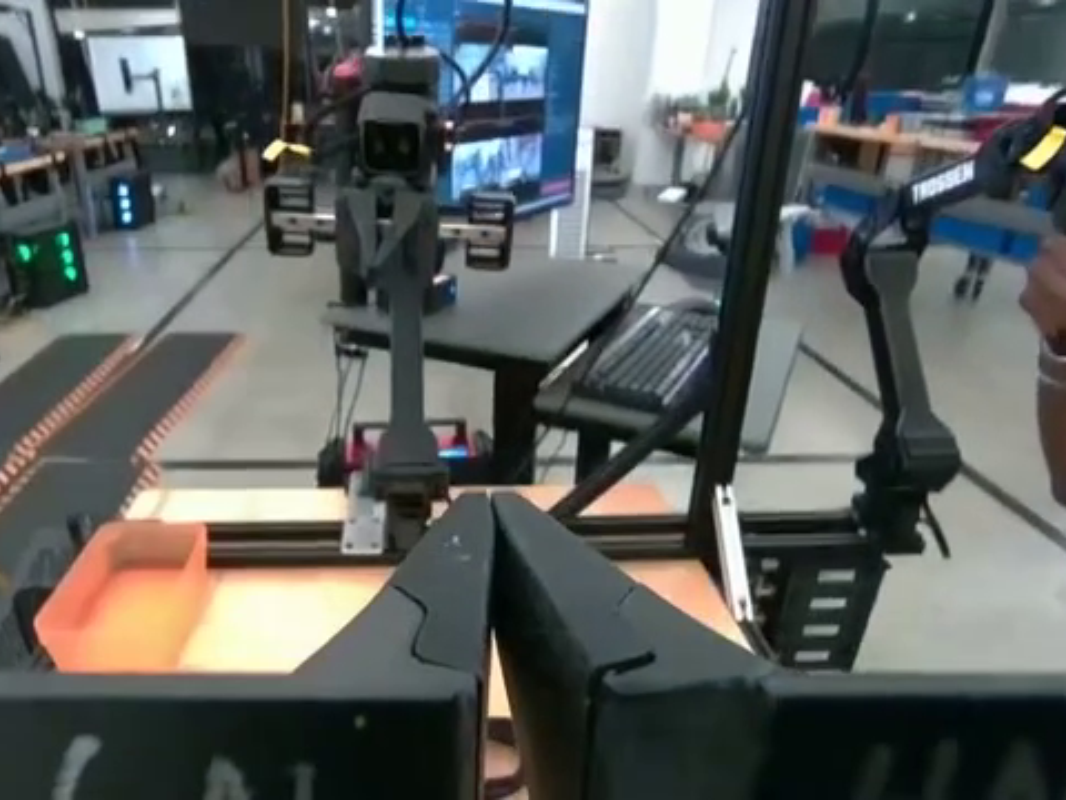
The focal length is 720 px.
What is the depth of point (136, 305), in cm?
461.0
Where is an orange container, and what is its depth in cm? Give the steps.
Position in the image: (121, 612)
Opposite edges: (52, 596), (205, 596)
Apparent span = 205 - 52 = 153 px
Real span ≈ 15.2 cm
Distance = focal length * real span / apparent span = 720 * 15.2 / 153 = 71.5 cm
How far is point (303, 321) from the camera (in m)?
4.313
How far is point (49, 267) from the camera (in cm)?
460.7
